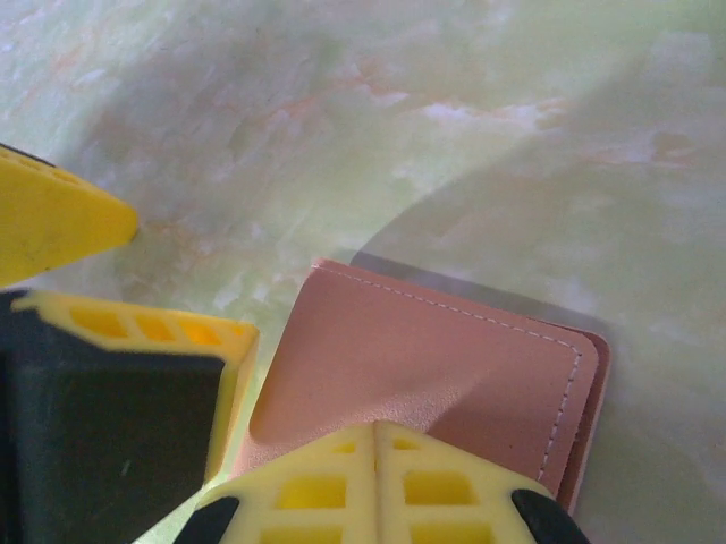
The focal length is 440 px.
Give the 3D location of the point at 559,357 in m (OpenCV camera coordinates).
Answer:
(0.040, 0.017, 0.090)

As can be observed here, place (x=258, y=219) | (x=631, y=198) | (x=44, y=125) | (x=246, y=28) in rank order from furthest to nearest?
(x=44, y=125), (x=246, y=28), (x=258, y=219), (x=631, y=198)

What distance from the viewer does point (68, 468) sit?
0.246 feet

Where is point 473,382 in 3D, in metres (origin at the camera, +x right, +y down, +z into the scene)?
(0.023, 0.024, 0.096)

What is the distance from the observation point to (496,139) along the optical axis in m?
0.123

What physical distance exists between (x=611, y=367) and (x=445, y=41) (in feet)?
0.363

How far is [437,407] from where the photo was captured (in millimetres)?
99

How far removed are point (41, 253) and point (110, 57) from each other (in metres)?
0.148

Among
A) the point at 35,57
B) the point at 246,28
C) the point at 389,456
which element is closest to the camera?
the point at 389,456

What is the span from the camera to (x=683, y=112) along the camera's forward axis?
10.3 centimetres

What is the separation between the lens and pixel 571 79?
11.8 cm

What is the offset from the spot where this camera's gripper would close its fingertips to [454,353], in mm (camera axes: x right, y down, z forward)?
(18, -18, 7)

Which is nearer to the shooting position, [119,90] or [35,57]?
[119,90]

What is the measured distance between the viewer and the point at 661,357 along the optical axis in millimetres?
90

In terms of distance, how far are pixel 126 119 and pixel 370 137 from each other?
15.1 centimetres

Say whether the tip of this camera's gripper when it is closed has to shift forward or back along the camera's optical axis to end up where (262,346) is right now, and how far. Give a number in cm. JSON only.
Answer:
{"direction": "forward", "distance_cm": 4.6}

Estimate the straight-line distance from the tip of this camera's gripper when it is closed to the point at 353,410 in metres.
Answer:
0.015

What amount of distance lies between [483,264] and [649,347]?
0.041 metres

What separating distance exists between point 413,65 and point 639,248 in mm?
92

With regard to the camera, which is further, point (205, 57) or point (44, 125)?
point (44, 125)

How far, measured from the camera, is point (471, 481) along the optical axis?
68mm

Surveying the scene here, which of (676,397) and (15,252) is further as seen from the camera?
(15,252)

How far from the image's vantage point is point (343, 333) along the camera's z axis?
114mm

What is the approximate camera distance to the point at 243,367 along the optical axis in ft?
0.337

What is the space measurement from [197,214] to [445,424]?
126 millimetres

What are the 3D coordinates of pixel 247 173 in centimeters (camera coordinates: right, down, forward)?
(-4.5, -3.7, 16.7)

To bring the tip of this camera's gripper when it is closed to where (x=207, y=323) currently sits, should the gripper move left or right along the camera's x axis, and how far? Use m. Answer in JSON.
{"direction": "left", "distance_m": 0.042}
